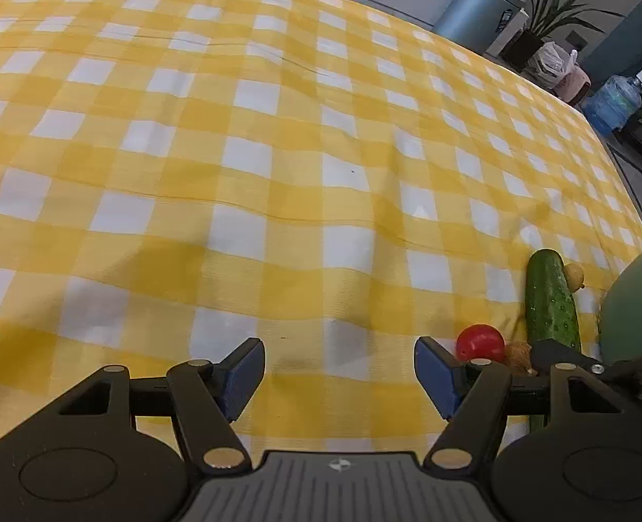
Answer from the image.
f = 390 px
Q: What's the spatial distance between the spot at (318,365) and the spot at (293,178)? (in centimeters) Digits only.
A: 11
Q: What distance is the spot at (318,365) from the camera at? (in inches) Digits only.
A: 7
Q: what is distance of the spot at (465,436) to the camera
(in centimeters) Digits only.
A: 7
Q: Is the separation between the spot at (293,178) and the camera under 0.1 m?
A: no
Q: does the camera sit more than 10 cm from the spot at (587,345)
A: yes
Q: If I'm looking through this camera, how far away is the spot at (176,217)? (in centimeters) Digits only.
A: 19
